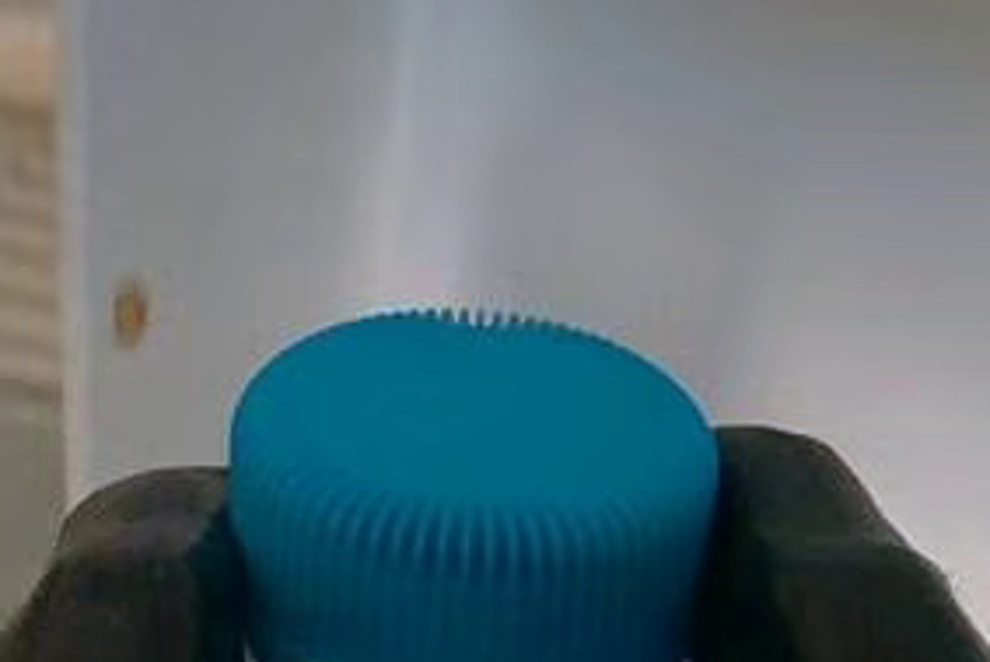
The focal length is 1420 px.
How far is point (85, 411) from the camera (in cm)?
30.7
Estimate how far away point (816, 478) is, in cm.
8.4
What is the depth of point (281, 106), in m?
0.293
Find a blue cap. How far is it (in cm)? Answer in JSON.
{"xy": [470, 495], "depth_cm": 7.8}
